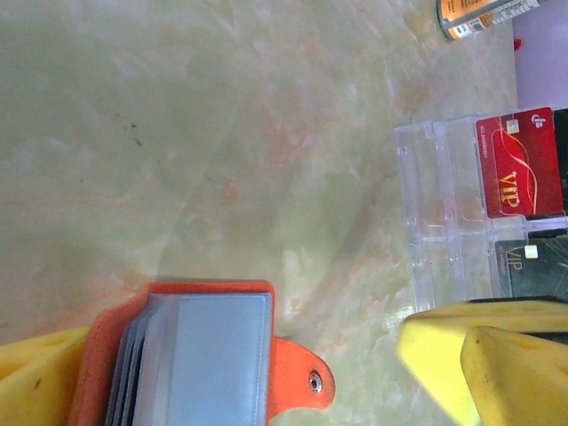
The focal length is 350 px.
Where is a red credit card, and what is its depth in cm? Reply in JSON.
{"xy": [516, 142], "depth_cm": 28.7}
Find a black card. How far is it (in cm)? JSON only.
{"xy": [533, 266], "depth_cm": 29.2}
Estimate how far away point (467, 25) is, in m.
0.368
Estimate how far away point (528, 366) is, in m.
0.067
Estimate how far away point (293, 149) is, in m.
0.215
